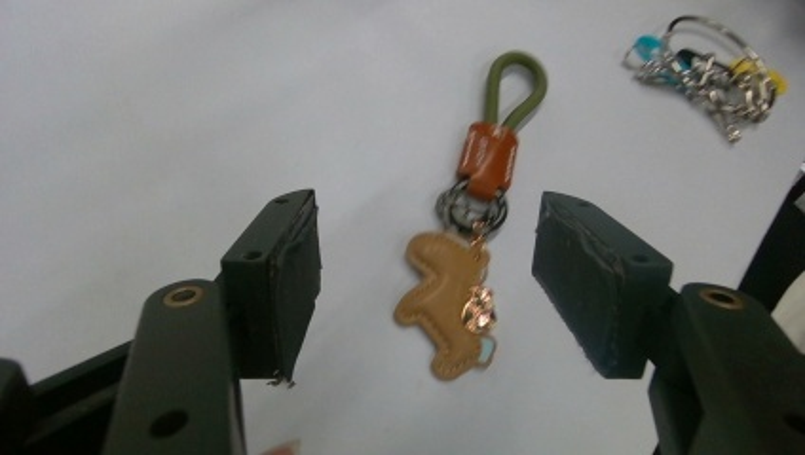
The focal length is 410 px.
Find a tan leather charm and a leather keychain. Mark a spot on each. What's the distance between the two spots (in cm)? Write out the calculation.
Tan leather charm: pixel (450, 260), depth ≈ 16.7 cm
Leather keychain: pixel (449, 306), depth ≈ 16.0 cm
Offset in the image plane ≈ 1.7 cm
Depth offset = 16.7 - 16.0 = 0.7 cm
Distance = sqrt(offset in the image plane^2 + depth offset^2) = sqrt(1.7^2 + 0.7^2) = 1.8 cm
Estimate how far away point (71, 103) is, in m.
0.163
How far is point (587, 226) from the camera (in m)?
0.091
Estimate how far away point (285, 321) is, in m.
0.081
